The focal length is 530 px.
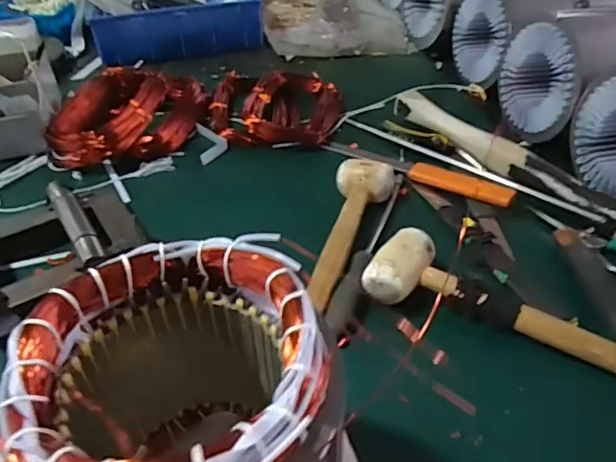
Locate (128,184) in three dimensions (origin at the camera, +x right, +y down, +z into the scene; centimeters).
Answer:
(-21.3, -5.5, 62.7)

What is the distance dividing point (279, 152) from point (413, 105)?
18.9 cm

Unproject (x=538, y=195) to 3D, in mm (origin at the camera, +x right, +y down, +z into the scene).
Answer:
(254, -39, 580)

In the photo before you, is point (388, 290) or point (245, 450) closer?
point (245, 450)

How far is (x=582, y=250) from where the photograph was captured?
1.604 feet

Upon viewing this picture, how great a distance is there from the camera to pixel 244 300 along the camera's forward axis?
0.285 meters

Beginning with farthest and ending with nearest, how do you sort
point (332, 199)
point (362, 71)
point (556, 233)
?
point (362, 71)
point (332, 199)
point (556, 233)

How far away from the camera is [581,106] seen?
59.9 centimetres

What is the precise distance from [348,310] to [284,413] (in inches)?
9.59

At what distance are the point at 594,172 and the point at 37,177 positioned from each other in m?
0.660

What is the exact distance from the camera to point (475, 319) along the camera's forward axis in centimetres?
43.5

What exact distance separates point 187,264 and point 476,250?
32.3cm

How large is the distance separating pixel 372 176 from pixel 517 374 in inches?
9.92

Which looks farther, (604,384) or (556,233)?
(556,233)

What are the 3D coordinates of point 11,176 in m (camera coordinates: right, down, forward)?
(-0.361, -0.067, 0.642)

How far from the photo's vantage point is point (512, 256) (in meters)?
0.508

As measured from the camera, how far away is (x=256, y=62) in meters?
0.967

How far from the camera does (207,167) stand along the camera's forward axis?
25.48 inches

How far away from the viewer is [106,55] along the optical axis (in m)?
0.865

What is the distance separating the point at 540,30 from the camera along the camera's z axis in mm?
648

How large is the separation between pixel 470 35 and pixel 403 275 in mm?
525

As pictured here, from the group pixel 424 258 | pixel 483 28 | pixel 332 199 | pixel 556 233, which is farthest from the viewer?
pixel 483 28

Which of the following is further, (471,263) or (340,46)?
(340,46)
